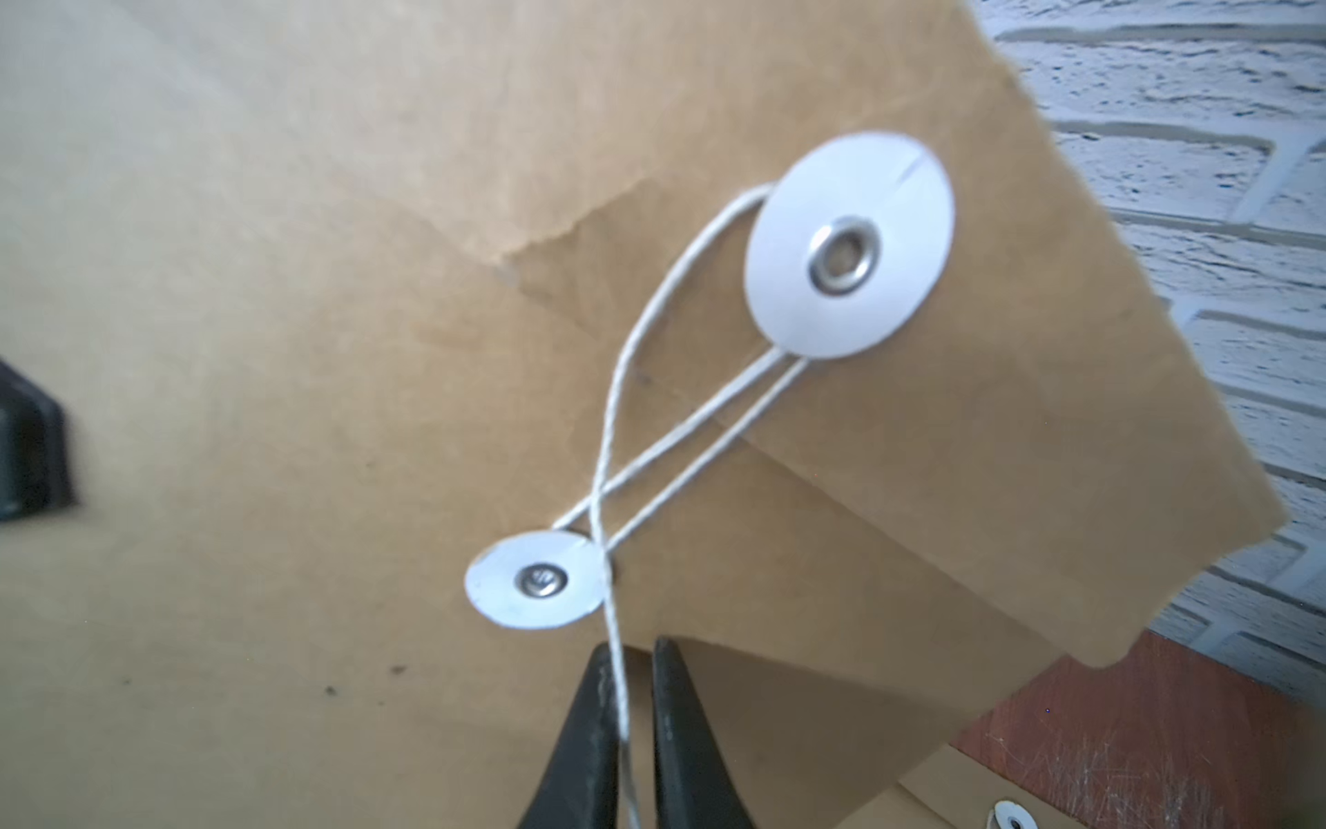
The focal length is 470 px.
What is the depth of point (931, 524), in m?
0.08
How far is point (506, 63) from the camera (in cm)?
5.1
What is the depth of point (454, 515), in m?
0.07
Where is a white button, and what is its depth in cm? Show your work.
Location: (867, 194)
Edge pixels: (771, 192), (926, 296)
Span in pixels = sqrt((926 - 771)**2 + (296 - 192)**2) = 187 px
Real span ~ 2.5 cm
Distance = focal length * real span / span in pixels = 470 * 2.5 / 187 = 6.3 cm
